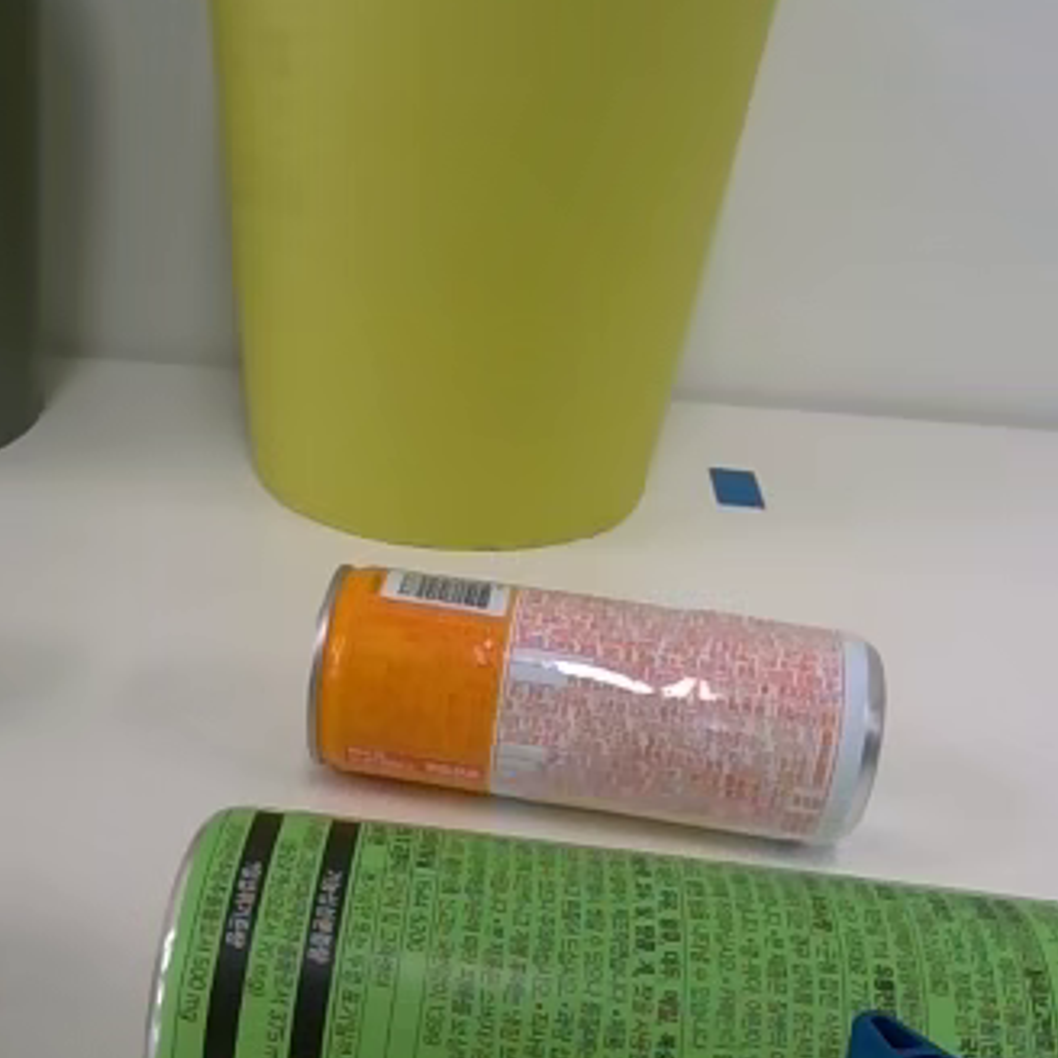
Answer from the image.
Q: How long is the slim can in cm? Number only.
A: 13.2
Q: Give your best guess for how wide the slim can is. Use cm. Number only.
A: 5.1
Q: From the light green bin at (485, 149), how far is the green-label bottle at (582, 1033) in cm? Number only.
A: 27.5
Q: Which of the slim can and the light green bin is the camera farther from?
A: light green bin
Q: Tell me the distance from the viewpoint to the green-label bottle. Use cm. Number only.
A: 18.8
